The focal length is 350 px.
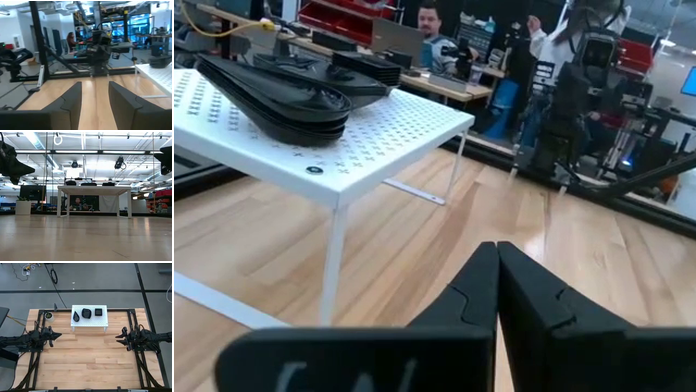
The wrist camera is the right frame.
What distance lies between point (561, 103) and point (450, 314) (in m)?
0.561

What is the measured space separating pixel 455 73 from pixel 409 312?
8.168 ft

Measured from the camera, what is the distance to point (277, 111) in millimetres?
231

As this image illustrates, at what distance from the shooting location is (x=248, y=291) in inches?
12.10

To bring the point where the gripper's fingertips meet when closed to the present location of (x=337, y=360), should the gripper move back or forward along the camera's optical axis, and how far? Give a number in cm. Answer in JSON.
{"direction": "back", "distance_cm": 7.2}

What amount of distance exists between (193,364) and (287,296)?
0.081m

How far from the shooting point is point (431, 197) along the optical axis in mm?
550

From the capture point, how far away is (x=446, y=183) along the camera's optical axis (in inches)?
24.27

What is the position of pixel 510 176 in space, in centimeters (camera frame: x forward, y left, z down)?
(74.0, -16.2, -4.3)

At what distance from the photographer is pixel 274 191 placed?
0.463 m

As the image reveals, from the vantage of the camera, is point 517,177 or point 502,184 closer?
point 502,184

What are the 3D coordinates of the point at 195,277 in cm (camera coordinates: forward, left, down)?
(30.9, 19.9, 6.8)

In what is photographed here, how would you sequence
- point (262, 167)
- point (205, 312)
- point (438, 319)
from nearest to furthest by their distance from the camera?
point (438, 319) → point (262, 167) → point (205, 312)

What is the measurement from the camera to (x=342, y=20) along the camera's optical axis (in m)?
3.436

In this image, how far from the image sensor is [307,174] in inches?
8.27

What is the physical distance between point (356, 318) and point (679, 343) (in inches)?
11.91

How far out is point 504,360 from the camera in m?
0.300

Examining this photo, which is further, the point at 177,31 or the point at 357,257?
the point at 177,31

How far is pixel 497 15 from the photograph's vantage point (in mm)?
3124

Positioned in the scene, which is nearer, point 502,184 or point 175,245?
point 175,245

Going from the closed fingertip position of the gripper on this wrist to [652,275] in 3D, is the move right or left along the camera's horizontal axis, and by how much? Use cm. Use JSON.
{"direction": "right", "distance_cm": 30.8}

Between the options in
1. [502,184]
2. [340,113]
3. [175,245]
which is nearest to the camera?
[340,113]

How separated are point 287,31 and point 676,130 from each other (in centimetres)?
342.2

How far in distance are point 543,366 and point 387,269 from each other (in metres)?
0.326

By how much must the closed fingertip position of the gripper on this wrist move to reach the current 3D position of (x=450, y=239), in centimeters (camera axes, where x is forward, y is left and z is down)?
(35.2, -0.2, 3.6)

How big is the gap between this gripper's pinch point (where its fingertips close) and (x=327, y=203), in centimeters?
12.8

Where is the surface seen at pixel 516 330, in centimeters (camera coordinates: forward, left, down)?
(7.7, -1.8, 3.0)
